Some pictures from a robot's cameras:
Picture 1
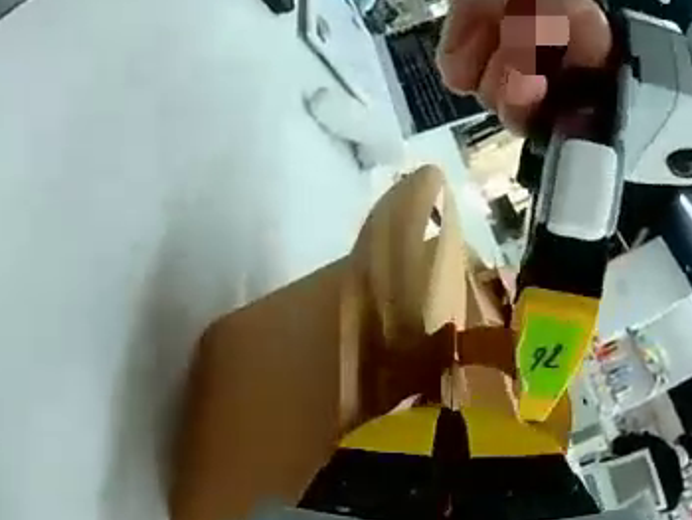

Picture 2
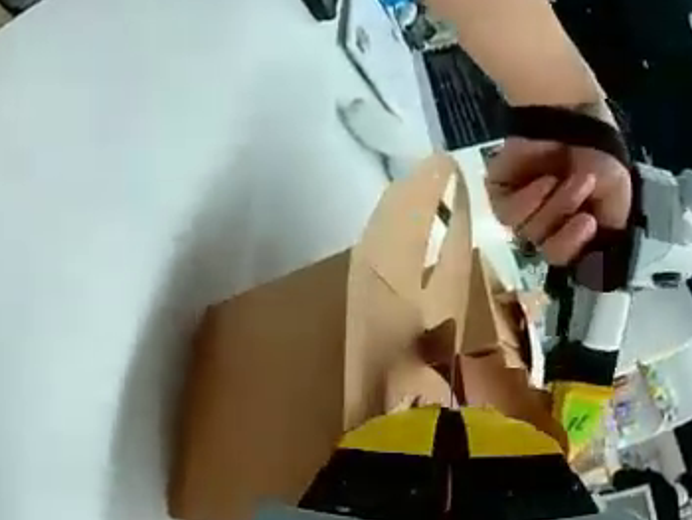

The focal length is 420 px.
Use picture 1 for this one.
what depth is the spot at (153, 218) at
Approx. 187 millimeters
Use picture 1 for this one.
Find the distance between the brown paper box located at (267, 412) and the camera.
Approx. 124 millimeters
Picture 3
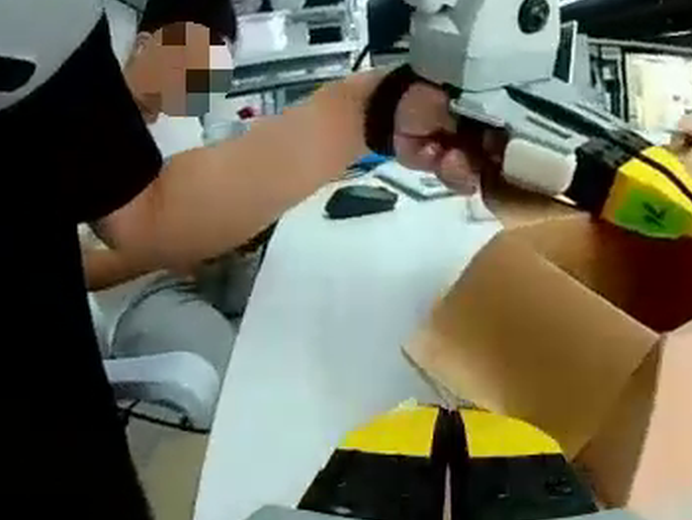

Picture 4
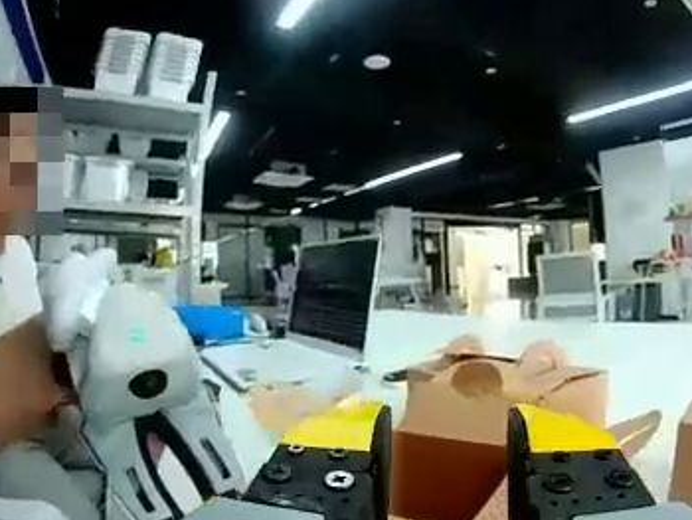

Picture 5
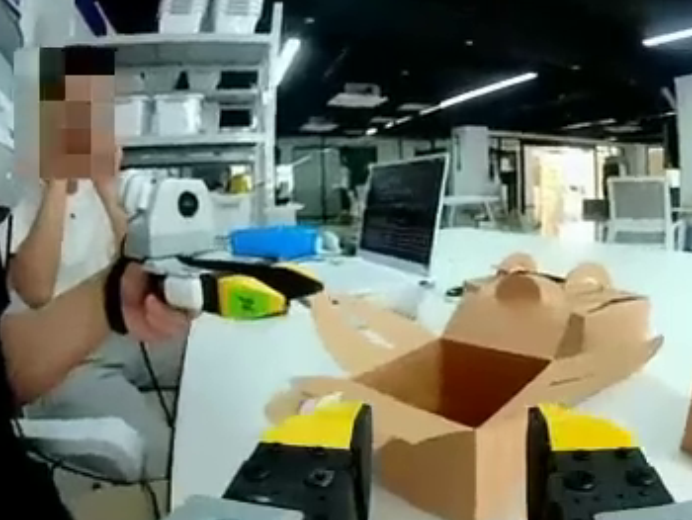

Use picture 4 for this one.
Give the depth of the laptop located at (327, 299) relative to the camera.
Approx. 913 millimeters
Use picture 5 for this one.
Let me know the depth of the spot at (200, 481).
Approx. 269 millimeters
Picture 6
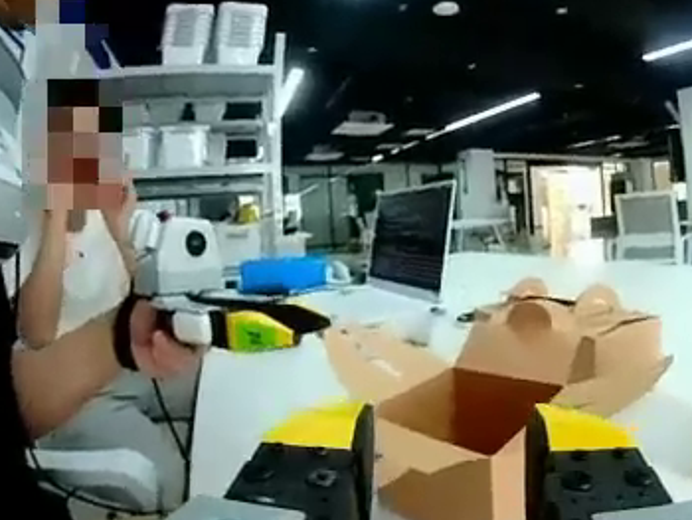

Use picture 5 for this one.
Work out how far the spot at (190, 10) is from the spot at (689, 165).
Approx. 5015 millimeters
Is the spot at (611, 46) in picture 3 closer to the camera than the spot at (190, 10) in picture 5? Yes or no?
No
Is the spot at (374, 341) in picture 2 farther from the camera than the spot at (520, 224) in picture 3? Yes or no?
No
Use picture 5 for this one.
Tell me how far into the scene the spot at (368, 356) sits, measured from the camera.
Approx. 290 millimeters
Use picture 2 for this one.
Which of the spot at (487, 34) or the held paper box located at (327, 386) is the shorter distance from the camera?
The held paper box located at (327, 386)
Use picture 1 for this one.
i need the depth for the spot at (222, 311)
Approx. 204 millimeters
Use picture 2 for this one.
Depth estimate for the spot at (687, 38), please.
Approx. 2103 millimeters
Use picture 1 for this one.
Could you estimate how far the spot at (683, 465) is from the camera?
Approx. 1713 millimeters
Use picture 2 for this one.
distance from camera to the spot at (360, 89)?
Approx. 493 millimeters
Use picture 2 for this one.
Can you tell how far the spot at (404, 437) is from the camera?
Approx. 93 millimeters
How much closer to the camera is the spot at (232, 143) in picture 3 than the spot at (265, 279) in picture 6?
942 millimeters
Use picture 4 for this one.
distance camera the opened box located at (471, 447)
Approx. 250 millimeters
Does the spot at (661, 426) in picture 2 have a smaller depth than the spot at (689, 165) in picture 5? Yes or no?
Yes
